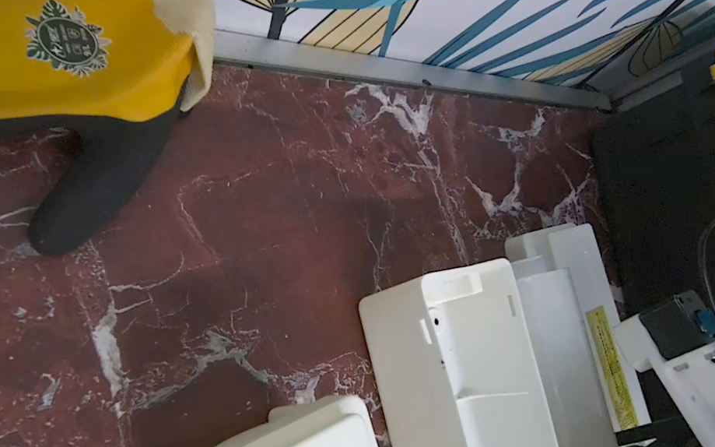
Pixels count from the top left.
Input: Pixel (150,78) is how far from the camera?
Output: 10 in.
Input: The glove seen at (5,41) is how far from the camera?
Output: 10 in.
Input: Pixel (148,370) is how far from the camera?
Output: 10 in.
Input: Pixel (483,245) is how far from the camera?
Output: 18 in.
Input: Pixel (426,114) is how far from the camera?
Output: 18 in.
